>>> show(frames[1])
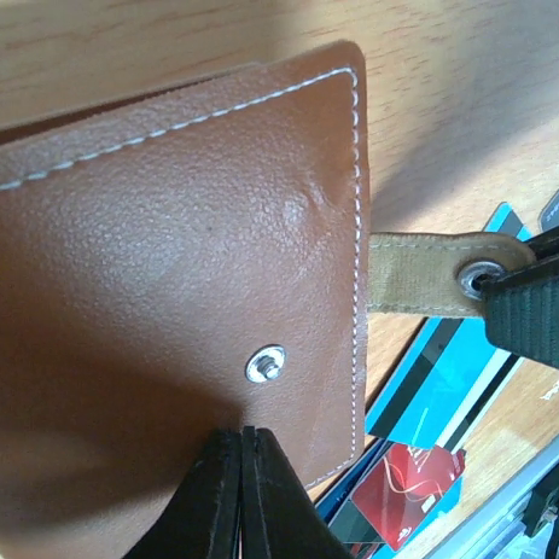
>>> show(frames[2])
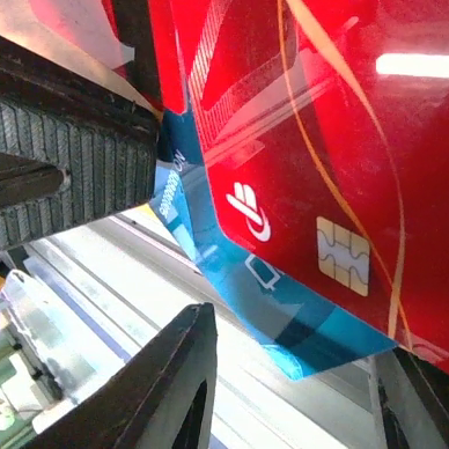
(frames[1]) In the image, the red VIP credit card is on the right.
